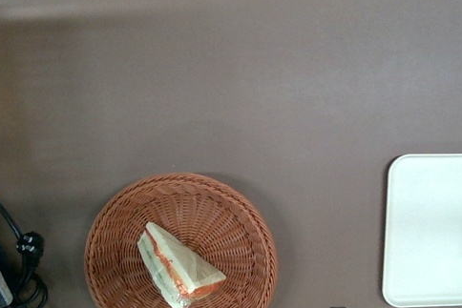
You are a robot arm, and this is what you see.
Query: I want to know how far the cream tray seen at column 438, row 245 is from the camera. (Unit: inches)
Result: Roughly 24.8 inches
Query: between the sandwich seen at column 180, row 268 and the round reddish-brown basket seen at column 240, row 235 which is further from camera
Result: The round reddish-brown basket
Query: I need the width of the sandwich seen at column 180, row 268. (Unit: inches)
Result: Roughly 2.9 inches
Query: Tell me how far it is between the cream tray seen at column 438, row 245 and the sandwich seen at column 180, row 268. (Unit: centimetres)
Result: Roughly 42.8 centimetres
